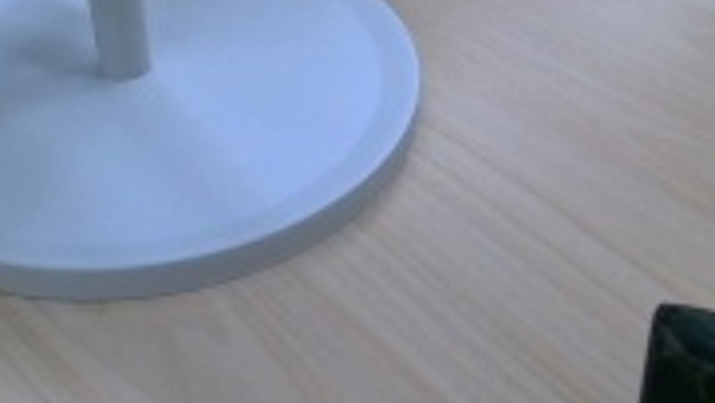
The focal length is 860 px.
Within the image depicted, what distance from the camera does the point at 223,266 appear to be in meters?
0.242

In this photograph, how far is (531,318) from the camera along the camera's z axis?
0.243 metres

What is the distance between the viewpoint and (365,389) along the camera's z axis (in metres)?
0.221

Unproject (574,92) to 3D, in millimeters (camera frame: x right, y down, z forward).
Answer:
(75, -37, 327)

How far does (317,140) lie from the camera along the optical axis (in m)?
0.281

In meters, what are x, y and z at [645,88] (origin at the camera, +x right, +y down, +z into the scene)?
(0.100, -0.039, 0.331)

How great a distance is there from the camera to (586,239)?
0.269 metres

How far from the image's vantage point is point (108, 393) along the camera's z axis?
213 mm

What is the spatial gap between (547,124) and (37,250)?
0.579 ft

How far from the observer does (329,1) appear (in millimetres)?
346

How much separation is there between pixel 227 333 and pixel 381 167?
76 mm

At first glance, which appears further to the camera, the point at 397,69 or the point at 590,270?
the point at 397,69

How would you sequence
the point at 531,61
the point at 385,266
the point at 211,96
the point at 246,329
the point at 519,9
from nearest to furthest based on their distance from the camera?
the point at 246,329 → the point at 385,266 → the point at 211,96 → the point at 531,61 → the point at 519,9

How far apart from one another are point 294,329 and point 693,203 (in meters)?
0.134

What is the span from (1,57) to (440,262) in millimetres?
179

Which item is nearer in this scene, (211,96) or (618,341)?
(618,341)

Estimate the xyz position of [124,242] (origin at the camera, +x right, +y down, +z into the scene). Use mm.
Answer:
(-67, 12, 239)

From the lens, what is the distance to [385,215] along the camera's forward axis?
0.272 m

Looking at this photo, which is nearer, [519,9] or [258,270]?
[258,270]

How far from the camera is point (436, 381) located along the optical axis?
8.83 inches

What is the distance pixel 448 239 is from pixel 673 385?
6.81 inches

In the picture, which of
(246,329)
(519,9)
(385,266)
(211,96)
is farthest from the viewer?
(519,9)
